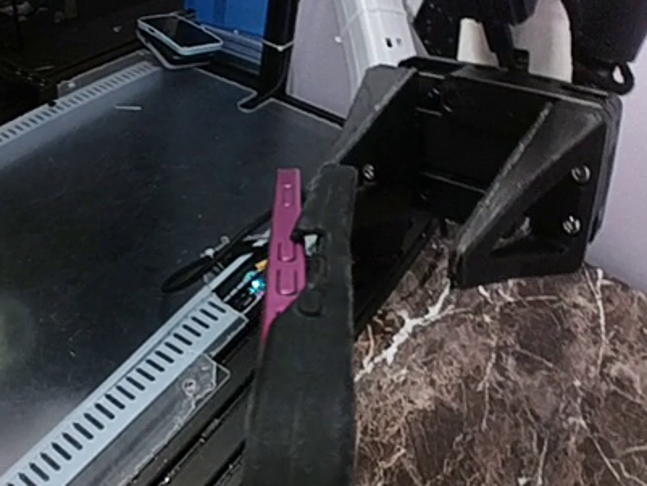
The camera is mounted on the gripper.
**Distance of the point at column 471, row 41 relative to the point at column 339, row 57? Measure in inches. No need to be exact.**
~19 inches

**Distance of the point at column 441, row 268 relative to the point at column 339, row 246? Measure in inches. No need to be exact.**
~18 inches

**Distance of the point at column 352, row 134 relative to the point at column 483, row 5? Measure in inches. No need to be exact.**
~3 inches

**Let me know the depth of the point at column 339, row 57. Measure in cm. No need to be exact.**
~68 centimetres

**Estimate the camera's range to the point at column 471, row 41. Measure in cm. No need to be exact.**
~23 centimetres

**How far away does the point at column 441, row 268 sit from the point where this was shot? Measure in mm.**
~541 millimetres

